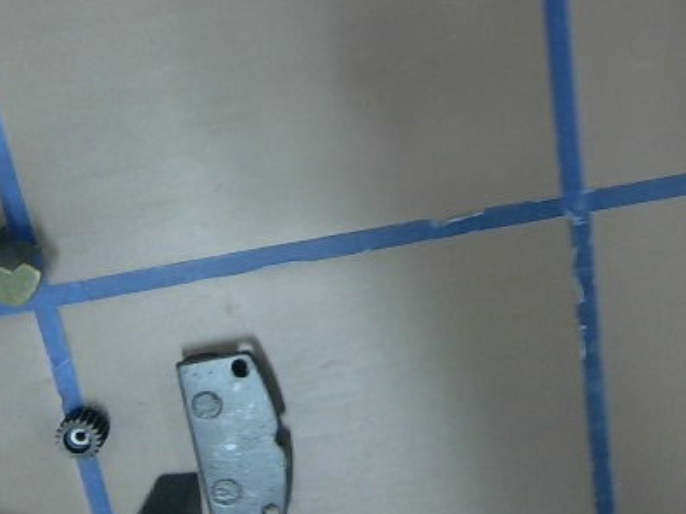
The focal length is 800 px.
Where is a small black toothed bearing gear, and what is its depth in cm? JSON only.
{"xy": [83, 431], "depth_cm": 36.4}
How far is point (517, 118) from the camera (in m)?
0.341
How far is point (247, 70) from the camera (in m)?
0.332
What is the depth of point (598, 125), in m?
0.343
